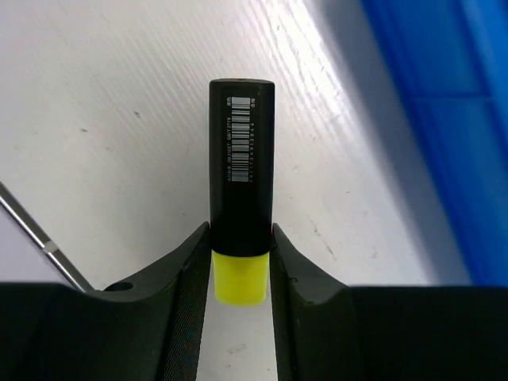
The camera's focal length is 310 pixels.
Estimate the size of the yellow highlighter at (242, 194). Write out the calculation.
Physical span ≈ 9.8 cm
Edges: (242, 79), (242, 305)
Span in pixels = 305 - 79 = 226 px
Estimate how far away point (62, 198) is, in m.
0.201
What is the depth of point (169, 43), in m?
0.175
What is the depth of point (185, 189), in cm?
19.8
